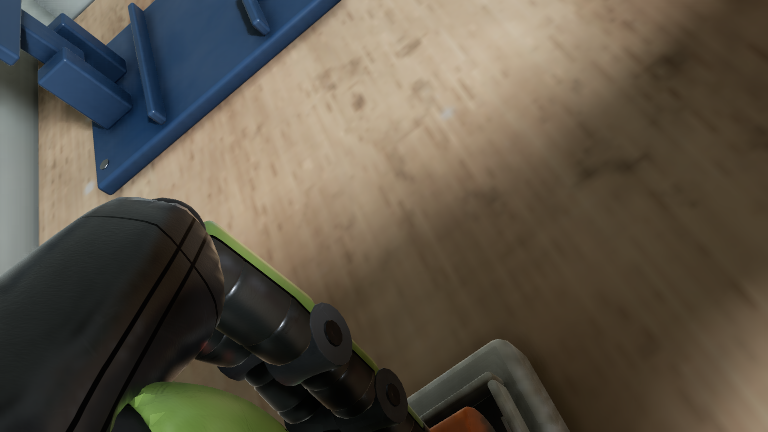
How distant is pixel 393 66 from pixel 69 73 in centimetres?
20.9

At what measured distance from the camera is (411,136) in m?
0.323

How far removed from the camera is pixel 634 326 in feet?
0.745

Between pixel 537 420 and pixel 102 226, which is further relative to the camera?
pixel 537 420

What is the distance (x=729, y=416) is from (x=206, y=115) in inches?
12.98

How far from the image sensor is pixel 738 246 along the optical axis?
22.1 centimetres

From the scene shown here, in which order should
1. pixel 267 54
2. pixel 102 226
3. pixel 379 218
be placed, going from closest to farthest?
pixel 102 226
pixel 379 218
pixel 267 54

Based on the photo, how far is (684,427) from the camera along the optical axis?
0.205 metres

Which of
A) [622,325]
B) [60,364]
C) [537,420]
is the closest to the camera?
[60,364]

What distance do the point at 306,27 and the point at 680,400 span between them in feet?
0.953

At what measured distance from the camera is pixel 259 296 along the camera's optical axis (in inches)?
5.88

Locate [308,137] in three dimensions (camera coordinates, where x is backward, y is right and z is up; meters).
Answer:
(-0.364, -0.039, 0.041)

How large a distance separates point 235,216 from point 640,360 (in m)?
0.220

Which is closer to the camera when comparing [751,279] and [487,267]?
[751,279]

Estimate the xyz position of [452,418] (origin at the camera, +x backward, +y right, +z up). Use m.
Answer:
(-0.197, 0.019, -0.057)

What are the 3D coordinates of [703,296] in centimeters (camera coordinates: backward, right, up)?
(-22.0, 10.0, -2.5)

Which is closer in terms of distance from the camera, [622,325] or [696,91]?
[622,325]

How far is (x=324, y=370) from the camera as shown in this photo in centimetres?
16.4

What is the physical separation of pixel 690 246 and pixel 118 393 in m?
0.192

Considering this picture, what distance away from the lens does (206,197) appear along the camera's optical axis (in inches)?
15.30

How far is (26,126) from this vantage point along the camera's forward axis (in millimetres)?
549

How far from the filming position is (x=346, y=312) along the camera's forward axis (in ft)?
0.969
